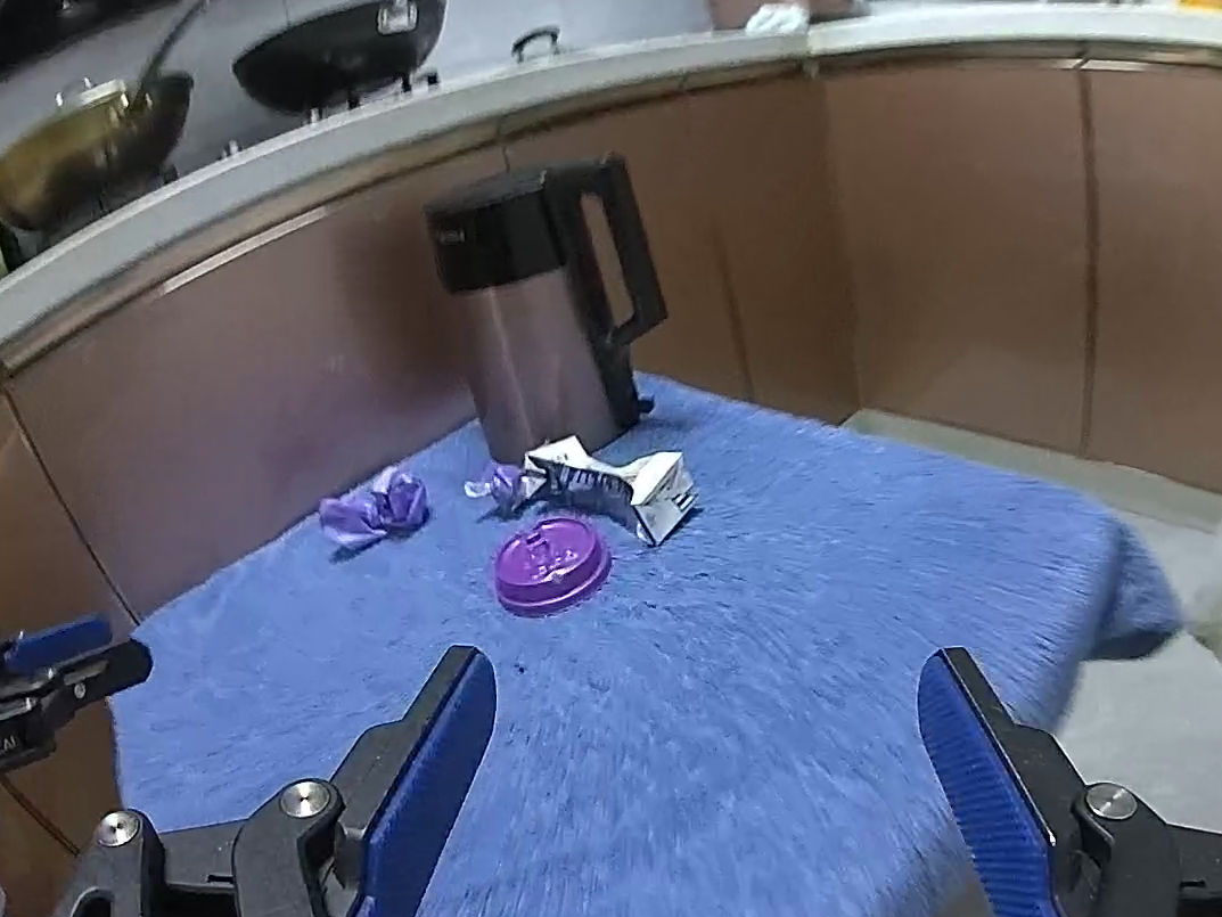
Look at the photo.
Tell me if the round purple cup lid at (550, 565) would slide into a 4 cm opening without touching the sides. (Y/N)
N
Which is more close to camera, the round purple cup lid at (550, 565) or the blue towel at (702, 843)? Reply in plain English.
The blue towel, it seems.
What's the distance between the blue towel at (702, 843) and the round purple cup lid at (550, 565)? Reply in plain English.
Estimated: 21.6 cm.
